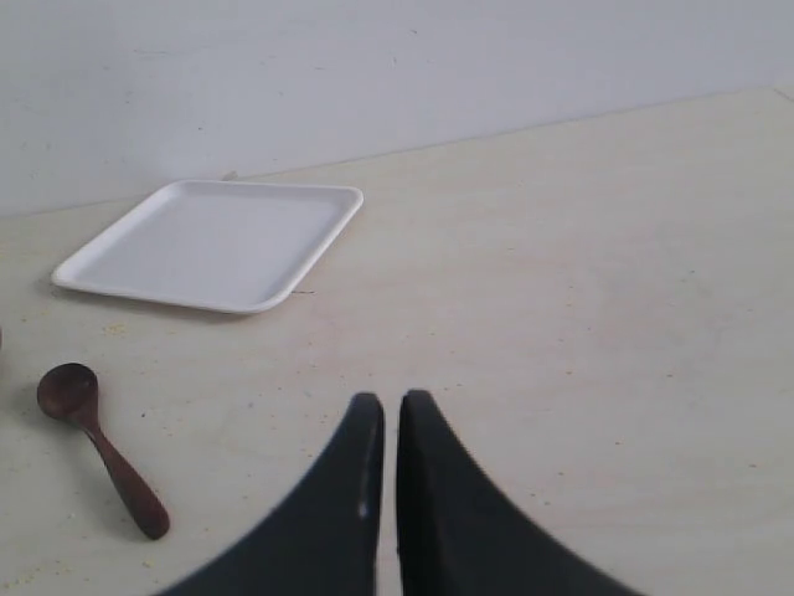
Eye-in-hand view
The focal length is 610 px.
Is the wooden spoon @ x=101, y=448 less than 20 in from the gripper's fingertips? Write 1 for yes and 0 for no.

1

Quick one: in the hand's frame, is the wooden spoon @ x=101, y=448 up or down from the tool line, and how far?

down by 6.6 in

